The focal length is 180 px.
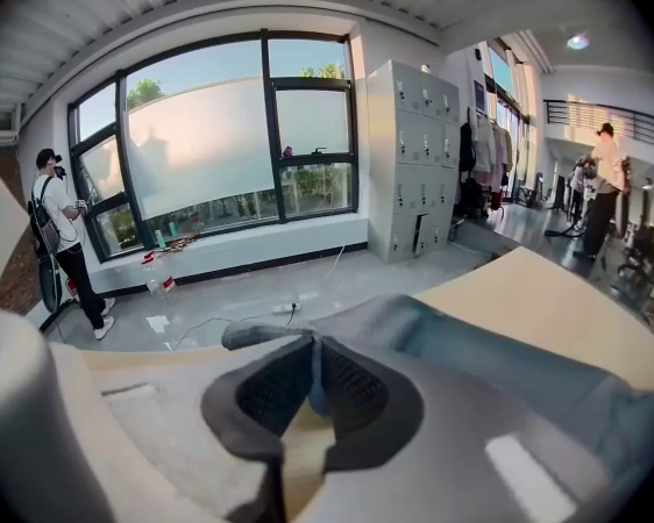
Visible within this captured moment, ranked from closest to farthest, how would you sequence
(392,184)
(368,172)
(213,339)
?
(213,339), (392,184), (368,172)

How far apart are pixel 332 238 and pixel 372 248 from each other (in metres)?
0.470

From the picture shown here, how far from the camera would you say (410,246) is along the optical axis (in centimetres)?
171.0

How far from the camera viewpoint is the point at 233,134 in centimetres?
135.5

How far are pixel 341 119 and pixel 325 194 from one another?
2.931 ft

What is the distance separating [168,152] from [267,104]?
114.6 cm

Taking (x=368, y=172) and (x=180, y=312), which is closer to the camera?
(x=180, y=312)

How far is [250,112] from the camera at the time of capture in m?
1.301

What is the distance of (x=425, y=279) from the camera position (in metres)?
1.475

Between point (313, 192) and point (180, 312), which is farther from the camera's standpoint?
point (313, 192)

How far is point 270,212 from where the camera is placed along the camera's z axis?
6.072ft

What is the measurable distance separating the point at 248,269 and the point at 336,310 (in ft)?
3.473

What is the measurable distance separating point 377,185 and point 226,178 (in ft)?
5.056

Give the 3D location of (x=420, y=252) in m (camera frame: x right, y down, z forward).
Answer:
(0.990, -0.083, 1.740)

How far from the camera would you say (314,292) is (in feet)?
4.696

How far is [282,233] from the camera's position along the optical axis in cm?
169.9

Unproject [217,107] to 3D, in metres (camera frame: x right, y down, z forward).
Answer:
(-1.081, -1.521, 1.178)

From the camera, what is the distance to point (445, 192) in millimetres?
1548

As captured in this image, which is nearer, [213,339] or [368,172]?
[213,339]

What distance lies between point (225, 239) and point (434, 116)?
231.3cm

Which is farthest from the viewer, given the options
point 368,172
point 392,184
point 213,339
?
point 368,172

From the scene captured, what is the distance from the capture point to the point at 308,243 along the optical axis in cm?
184.1

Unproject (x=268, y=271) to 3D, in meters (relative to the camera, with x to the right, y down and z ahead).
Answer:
(-0.601, 0.106, 1.739)
